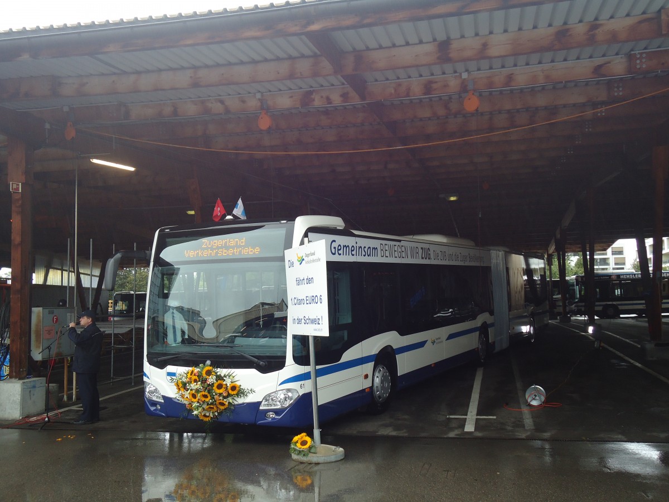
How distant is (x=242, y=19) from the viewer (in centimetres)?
745

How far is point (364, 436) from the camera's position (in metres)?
7.64

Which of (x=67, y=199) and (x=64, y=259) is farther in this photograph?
(x=64, y=259)

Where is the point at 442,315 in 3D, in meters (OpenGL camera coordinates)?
(2.05, -1.23, -11.34)

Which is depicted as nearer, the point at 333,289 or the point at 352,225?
the point at 333,289

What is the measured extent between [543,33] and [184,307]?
20.0 feet

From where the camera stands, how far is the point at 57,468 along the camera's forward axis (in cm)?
644

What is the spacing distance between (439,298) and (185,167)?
702 centimetres

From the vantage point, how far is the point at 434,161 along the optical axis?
16922mm

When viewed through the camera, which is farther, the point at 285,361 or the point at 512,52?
the point at 512,52

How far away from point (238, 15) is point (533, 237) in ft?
110

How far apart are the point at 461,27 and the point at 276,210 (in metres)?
15.5

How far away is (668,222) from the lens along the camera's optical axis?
3169 centimetres

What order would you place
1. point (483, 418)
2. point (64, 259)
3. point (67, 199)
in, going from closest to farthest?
point (483, 418)
point (67, 199)
point (64, 259)

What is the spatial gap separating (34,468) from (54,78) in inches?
252

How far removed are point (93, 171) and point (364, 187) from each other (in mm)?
8532

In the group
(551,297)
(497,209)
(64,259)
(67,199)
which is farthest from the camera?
(64,259)

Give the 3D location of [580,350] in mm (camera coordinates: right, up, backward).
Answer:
(6845, -2774, -16750)

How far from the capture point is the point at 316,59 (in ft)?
30.7

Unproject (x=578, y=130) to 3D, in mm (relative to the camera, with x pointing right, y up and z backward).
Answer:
(5545, 2725, -13633)

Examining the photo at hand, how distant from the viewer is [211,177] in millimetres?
15172

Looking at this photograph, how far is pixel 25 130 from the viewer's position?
33.2ft

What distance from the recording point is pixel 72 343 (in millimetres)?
10656
